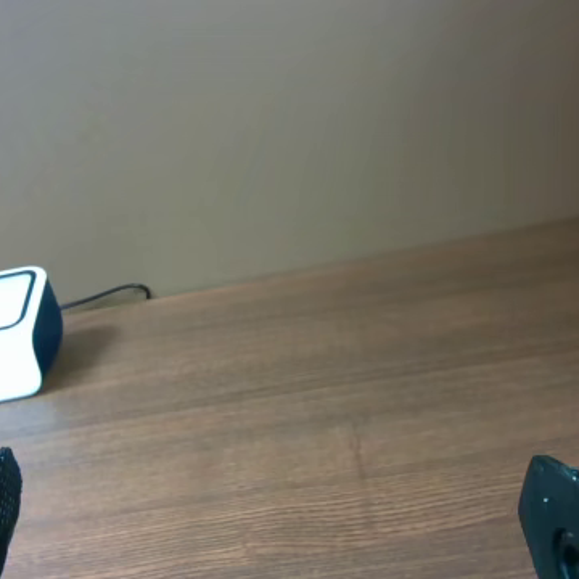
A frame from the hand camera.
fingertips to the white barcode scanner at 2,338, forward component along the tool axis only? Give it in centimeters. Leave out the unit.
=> 33.7
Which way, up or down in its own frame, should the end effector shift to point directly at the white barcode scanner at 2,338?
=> down
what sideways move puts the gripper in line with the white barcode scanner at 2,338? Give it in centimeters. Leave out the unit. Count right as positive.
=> -24.6
